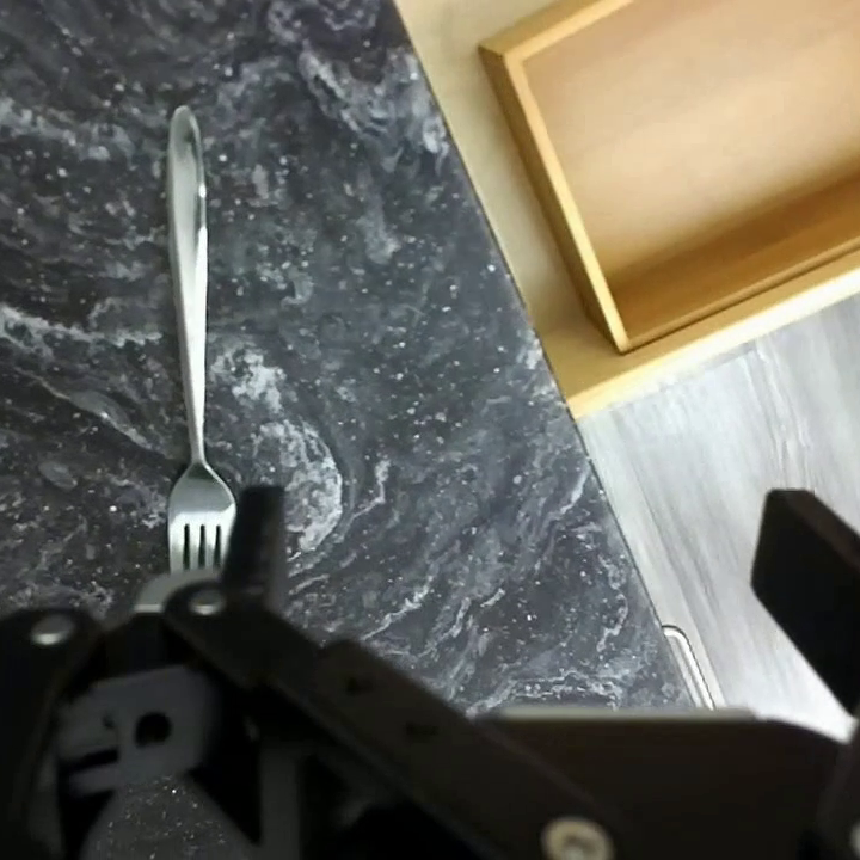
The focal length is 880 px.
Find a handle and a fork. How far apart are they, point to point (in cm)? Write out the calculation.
Handle: pixel (183, 159), depth: about 28.7 cm
Fork: pixel (198, 521), depth: about 34.9 cm
Gap in the image plane: about 12.5 cm
Depth gap = 34.9 - 28.7 = 6.2 cm
Straight-line distance = sqrt(gap in the image plane^2 + depth gap^2) = sqrt(12.5^2 + 6.2^2) = 14.0 cm
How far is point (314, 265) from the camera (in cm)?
30.8
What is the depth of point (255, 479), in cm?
34.6
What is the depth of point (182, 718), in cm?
11.5
